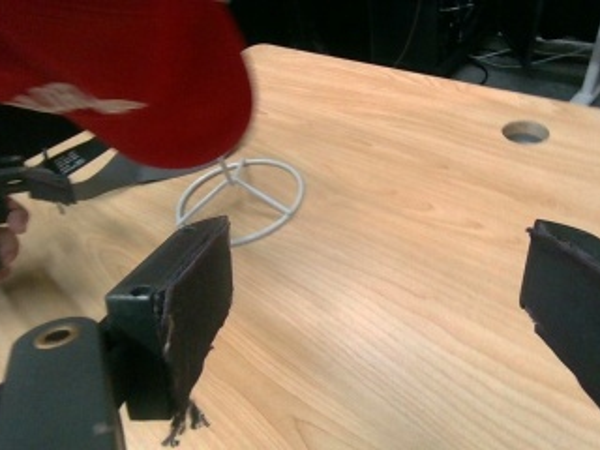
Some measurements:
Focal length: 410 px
What's the spatial distance between pixel x=282, y=370 and pixel x=278, y=109, in inches? Format: JSON
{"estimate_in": 15.6}

I want the one farther from the camera, pixel x=282, y=370 or pixel x=29, y=186. Format: JSON
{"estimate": "pixel x=29, y=186"}

How far back from the lens is pixel x=199, y=203, in inches? Format: JSON
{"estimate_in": 17.6}

Estimate the distance from the camera to pixel x=278, y=109. Measure in inches. Format: JSON
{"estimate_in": 22.9}

Which is the closer of the two, pixel x=529, y=87 or pixel x=60, y=396? Format: JSON
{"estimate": "pixel x=60, y=396"}

So how far away from us is pixel x=310, y=413 in this picture, in inches? Format: JSON
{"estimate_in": 10.4}

